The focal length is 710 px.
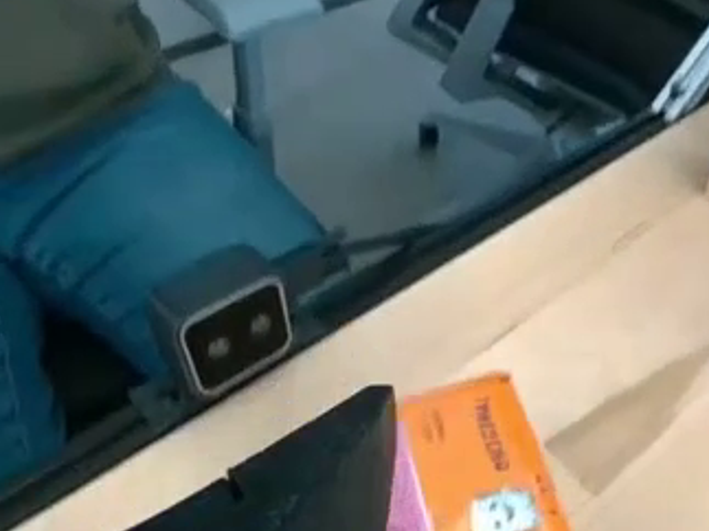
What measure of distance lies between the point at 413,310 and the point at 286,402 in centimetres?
7.4

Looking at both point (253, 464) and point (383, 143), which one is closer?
point (253, 464)

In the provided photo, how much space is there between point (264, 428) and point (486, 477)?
0.166 metres

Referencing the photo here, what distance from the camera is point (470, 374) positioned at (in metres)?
0.314

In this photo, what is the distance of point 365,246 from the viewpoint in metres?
0.341

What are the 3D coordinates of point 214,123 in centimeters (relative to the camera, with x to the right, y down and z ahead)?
(-12.5, -13.0, 70.1)

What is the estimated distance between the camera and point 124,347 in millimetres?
643

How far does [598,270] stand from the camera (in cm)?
35.5

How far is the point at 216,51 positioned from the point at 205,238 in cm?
140.0

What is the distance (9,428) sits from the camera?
22.45 inches

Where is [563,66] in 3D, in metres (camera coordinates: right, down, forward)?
(0.194, -0.186, 0.643)

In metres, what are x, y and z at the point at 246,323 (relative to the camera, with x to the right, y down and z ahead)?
(-0.040, 0.023, 0.290)

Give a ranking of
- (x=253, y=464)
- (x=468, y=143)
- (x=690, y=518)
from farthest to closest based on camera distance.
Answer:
(x=468, y=143)
(x=690, y=518)
(x=253, y=464)

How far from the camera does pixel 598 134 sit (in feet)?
1.430

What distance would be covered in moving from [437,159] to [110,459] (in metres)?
1.396

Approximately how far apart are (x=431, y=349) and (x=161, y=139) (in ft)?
1.353

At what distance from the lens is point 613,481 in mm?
276

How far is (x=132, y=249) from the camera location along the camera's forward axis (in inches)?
24.54

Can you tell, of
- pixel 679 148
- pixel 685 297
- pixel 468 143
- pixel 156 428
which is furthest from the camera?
pixel 468 143

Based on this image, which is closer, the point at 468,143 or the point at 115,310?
the point at 115,310

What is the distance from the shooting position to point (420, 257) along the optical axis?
0.362 metres

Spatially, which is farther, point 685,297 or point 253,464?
point 685,297
